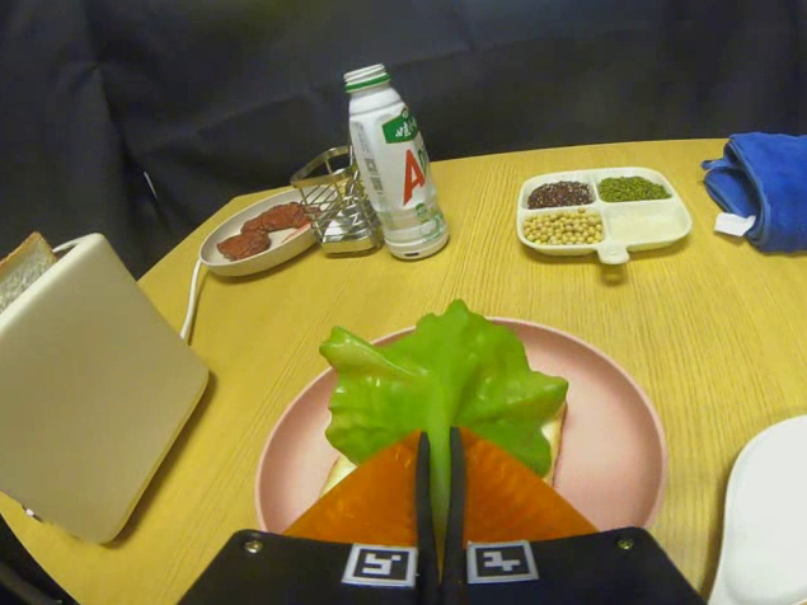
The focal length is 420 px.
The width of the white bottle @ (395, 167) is 0.061 metres.
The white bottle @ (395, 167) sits 0.348 metres from the camera.
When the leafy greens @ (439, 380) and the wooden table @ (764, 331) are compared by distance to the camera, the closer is the leafy greens.
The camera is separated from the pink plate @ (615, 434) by 0.185 metres.
